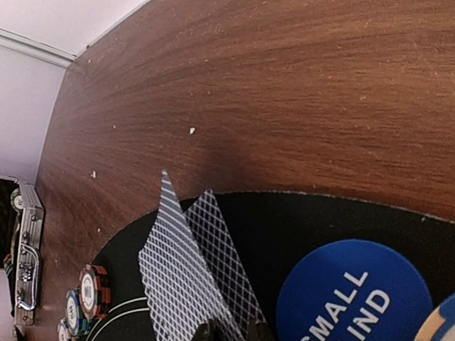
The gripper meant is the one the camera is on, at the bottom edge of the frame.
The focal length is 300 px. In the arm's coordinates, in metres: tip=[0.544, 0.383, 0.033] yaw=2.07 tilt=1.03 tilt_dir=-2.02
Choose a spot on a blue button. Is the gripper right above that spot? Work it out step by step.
Blue button: pixel (354, 303)
Spot straight below the gripper: (233, 335)
Offset right in the picture ≈ 0.041 m
Offset up in the picture ≈ 0.011 m
Picture right, in the arm's axes = (cos(yaw), sin(yaw)) = (cos(2.07), sin(2.07)) = (-0.479, 0.878)
Picture up, in the arm's axes = (-sin(yaw), cos(yaw)) = (-0.878, -0.479)
Move = offset right · picture right + offset up · picture up = 0.041 · (-0.479, 0.878) + 0.011 · (-0.878, -0.479) = (-0.029, 0.031) m
Goal = tip + move = (0.544, 0.383) + (-0.029, 0.031) = (0.515, 0.414) m
Distance to move = √((-0.029)² + 0.031²) = 0.042 m
Lined up (within 0.02 m)? 0.042 ≥ 0.02, so no
